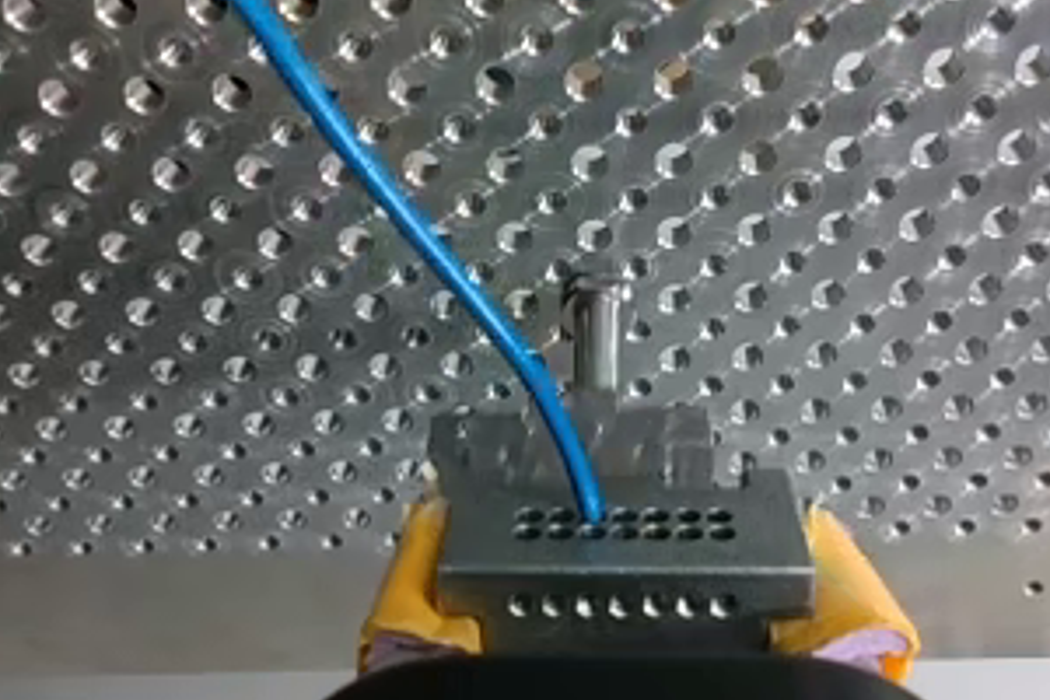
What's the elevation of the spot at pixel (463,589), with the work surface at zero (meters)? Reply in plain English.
The spot at pixel (463,589) is 0.154 meters above the work surface.

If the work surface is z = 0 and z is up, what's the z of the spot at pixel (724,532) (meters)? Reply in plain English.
The spot at pixel (724,532) is 0.147 meters above the work surface.

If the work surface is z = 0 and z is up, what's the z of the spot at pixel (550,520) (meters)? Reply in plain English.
The spot at pixel (550,520) is 0.145 meters above the work surface.

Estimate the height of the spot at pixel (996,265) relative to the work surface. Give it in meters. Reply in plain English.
Relative to the work surface, the height of the spot at pixel (996,265) is 0.000 meters.

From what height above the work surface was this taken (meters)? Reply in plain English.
The camera is 0.229 meters above the work surface.

